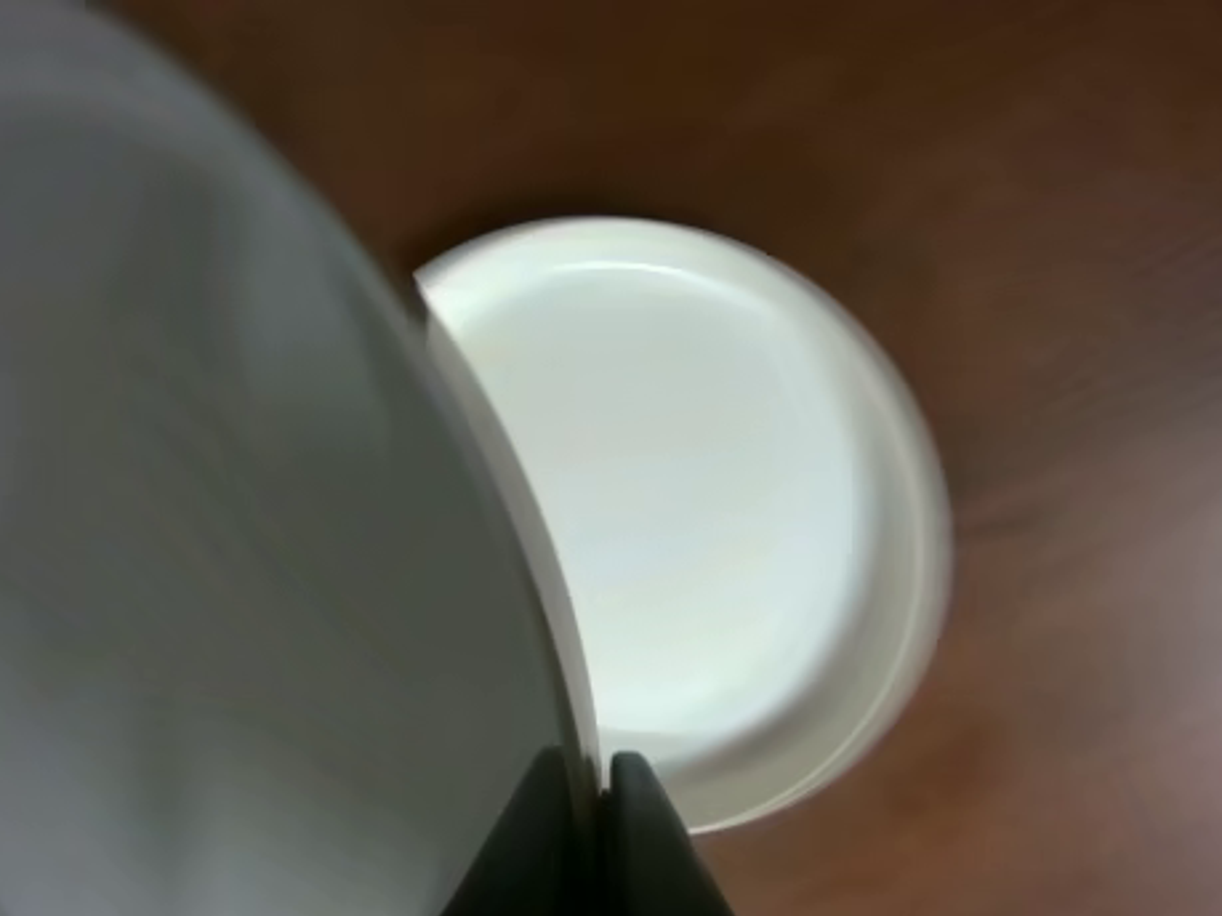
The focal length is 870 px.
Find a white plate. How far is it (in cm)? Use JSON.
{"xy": [706, 507], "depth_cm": 26.4}
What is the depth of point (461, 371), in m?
0.271
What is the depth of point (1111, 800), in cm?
25.4
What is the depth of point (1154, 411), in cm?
23.2
